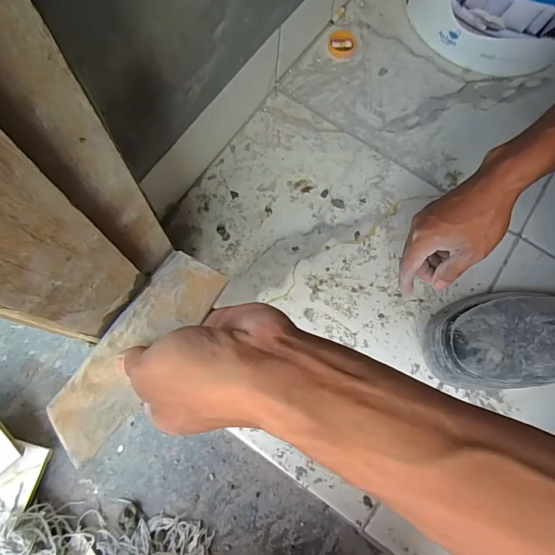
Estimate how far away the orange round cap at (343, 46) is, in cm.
55.8
